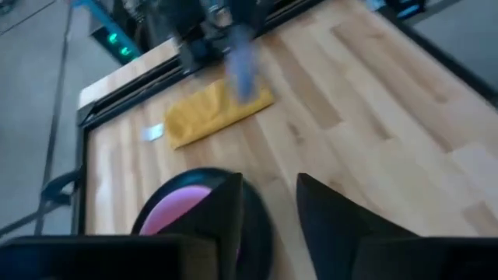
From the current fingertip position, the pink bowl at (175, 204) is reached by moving 124 millimeters left, 160 millimeters down and 224 millimeters forward.
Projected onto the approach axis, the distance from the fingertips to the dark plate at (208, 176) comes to 301 millimeters.
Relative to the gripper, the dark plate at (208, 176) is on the left.
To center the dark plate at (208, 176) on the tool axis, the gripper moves 87 millimeters left and 152 millimeters down.
